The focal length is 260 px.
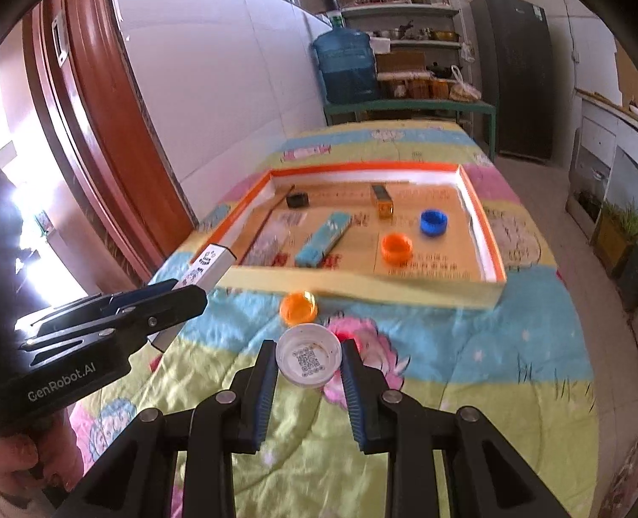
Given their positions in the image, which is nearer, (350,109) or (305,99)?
(305,99)

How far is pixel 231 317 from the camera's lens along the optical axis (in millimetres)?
229

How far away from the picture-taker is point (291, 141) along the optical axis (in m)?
0.679

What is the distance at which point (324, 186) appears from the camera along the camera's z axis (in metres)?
0.385

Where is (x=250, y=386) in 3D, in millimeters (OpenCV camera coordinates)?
(-23, 43, 78)

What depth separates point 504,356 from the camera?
0.147m

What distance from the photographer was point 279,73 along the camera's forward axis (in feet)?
2.161

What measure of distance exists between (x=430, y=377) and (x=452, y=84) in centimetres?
130.5

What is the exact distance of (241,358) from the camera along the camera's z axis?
19.4cm

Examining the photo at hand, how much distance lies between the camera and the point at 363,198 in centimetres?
33.7

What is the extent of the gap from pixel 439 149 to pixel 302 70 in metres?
0.709

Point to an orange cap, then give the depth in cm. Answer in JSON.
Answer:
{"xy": [299, 308], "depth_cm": 21.7}

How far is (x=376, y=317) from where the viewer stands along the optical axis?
197mm

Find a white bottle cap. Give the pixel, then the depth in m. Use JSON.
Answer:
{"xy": [309, 357], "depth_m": 0.109}

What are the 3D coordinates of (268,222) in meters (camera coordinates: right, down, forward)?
(-0.064, -0.048, 0.332)

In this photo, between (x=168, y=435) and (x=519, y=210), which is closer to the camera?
(x=168, y=435)

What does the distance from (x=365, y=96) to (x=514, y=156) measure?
156.5 cm

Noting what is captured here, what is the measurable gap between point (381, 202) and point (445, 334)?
16.1 centimetres

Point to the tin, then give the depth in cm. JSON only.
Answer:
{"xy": [211, 261], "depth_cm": 15.1}
